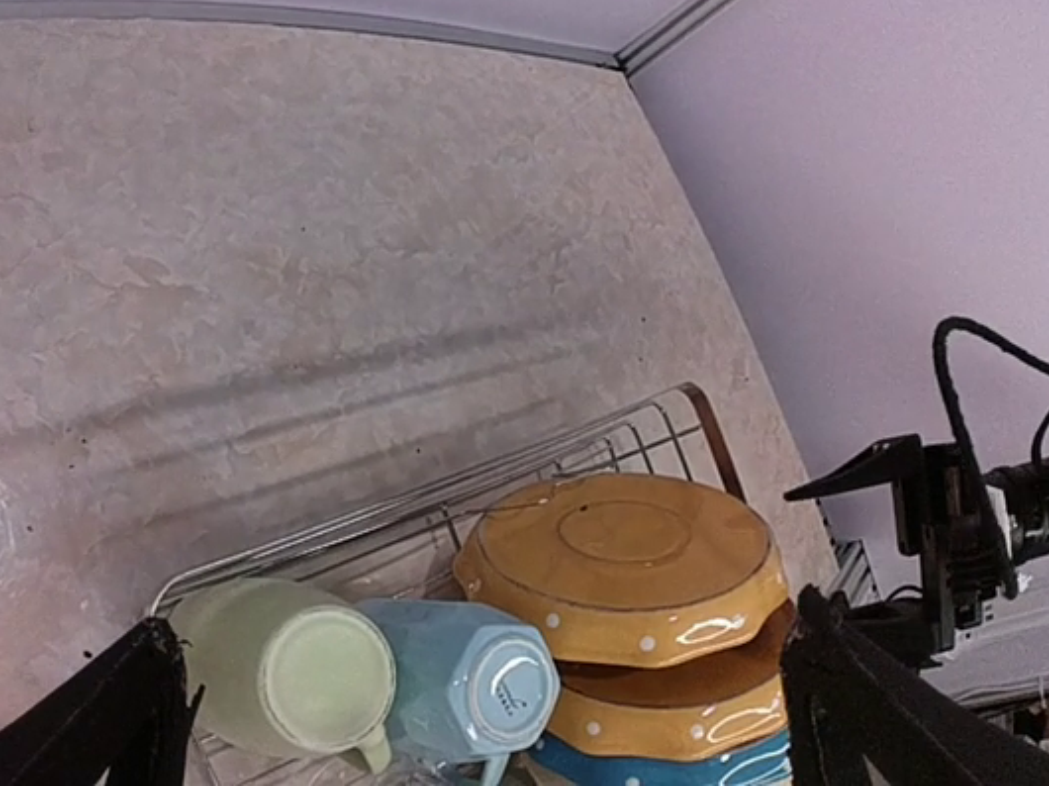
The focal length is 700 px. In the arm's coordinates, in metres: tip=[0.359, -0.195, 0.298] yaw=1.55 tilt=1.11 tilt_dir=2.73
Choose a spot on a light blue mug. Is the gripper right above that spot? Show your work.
Light blue mug: at (477, 678)
Going straight down, the gripper lands at: (131, 649)
Offset right in the picture ≈ 0.115 m
Offset up in the picture ≈ -0.003 m
Picture right, in the arm's axes = (cos(yaw), sin(yaw)) = (cos(1.55), sin(1.55)) = (0.021, 1.000)
Picture up, in the arm's axes = (-sin(yaw), cos(yaw)) = (-1.000, 0.021)
Move = offset right · picture right + offset up · picture up = 0.115 · (0.021, 1.000) + (-0.003) · (-1.000, 0.021) = (0.005, 0.115) m
Goal = tip + move = (0.359, -0.195) + (0.005, 0.115) = (0.364, -0.080) m
Distance to move = √(0.005² + 0.115²) = 0.115 m
Lined up (within 0.02 m)? 0.115 ≥ 0.02, so no
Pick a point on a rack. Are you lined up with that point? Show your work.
Rack: at (384, 549)
Going straight down, the gripper lands at: (131, 649)
Offset right in the picture ≈ 0.146 m
Offset up in the picture ≈ 0.076 m
Picture right, in the arm's axes = (cos(yaw), sin(yaw)) = (cos(1.55), sin(1.55)) = (0.021, 1.000)
Picture up, in the arm's axes = (-sin(yaw), cos(yaw)) = (-1.000, 0.021)
Move = offset right · picture right + offset up · picture up = 0.146 · (0.021, 1.000) + 0.076 · (-1.000, 0.021) = (-0.073, 0.148) m
Goal = tip + move = (0.359, -0.195) + (-0.073, 0.148) = (0.286, -0.047) m
Distance to move = √((-0.073)² + 0.148²) = 0.165 m
Lined up (within 0.02 m)? 0.165 ≥ 0.02, so no
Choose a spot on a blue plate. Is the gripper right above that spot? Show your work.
Blue plate: at (762, 757)
Going straight down, the gripper lands at: (131, 649)
Offset right in the picture ≈ 0.264 m
Offset up in the picture ≈ -0.059 m
Picture right, in the arm's axes = (cos(yaw), sin(yaw)) = (cos(1.55), sin(1.55)) = (0.021, 1.000)
Picture up, in the arm's axes = (-sin(yaw), cos(yaw)) = (-1.000, 0.021)
Move = offset right · picture right + offset up · picture up = 0.264 · (0.021, 1.000) + (-0.059) · (-1.000, 0.021) = (0.065, 0.263) m
Goal = tip + move = (0.359, -0.195) + (0.065, 0.263) = (0.424, 0.068) m
Distance to move = √(0.065² + 0.263²) = 0.271 m
Lined up (within 0.02 m)? 0.271 ≥ 0.02, so no
